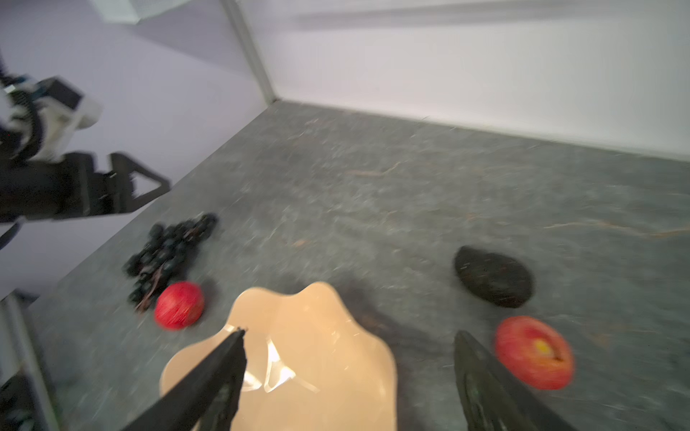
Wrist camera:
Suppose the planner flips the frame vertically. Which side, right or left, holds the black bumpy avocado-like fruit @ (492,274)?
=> Right
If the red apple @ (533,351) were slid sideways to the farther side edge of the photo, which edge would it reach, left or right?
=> Left
